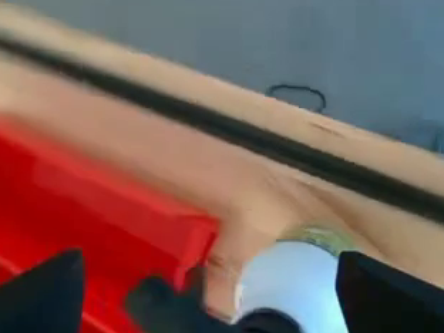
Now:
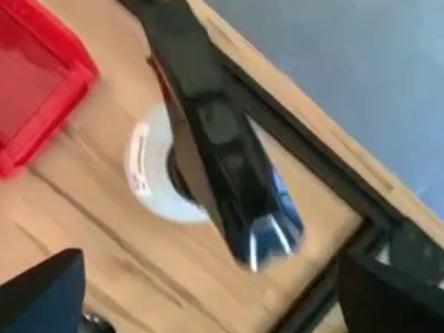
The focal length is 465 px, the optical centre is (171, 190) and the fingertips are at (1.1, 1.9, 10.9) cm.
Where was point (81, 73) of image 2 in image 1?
[202, 228]
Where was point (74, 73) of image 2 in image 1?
[196, 230]
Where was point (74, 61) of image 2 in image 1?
[191, 223]
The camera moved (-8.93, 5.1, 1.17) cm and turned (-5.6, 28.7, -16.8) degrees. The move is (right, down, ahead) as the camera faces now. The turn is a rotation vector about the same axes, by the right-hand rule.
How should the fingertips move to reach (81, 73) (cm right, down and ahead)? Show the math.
Match in image 1: (202, 228)
Lens distortion: small
Corrected for the turn = (202, 228) rotated by (5.6, -28.7, 16.8) degrees = (-48, 155)
Shift in x = -48 - 81 = -129 px
Pixels from centre = -48 - 171 = -219 px
Depth = (focal length × move right - pixels from centre × move ahead) / shift = (465 × (-8.93) - (-219) × 1.17) / (-129) = (-4152.45 - (-256.23)) / (-129) = -3896.22 / (-129) = 30.2 cm
Right of the camera = (x - centre x) × depth / focal length = (81 - 171) × 30.2 / 465 = -5.8 cm
Down from the camera = (y - centre y) × depth / focal length = (73 - 190) × 30.2 / 465 = -7.6 cm
Offset = (right, down, depth) - fingertips = (-5.8, -7.6, 30.2) - (1.1, 1.9, 10.9) = (-6.9, -9.5, 19.3) cm
If I closed now, would that point be between the fingertips? no
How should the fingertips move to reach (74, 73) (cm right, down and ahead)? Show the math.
Match in image 1: (196, 230)
Lens distortion: small
Corrected for the turn = (196, 230) rotated by (5.6, -28.7, 16.8) degrees = (-56, 155)
Shift in x = -56 - 74 = -130 px
Pixels from centre = -56 - 171 = -227 px
Depth = (focal length × move right - pixels from centre × move ahead) / shift = (465 × (-8.93) - (-227) × 1.17) / (-130) = (-4152.45 - (-265.59)) / (-130) = -3886.86 / (-130) = 29.9 cm
Right of the camera = (x - centre x) × depth / focal length = (74 - 171) × 29.9 / 465 = -6.2 cm
Down from the camera = (y - centre y) × depth / focal length = (73 - 190) × 29.9 / 465 = -7.5 cm
Offset = (right, down, depth) - fingertips = (-6.2, -7.5, 29.9) - (1.1, 1.9, 10.9) = (-7.3, -9.4, 19.0) cm
If I closed now, would that point be between the fingertips? no
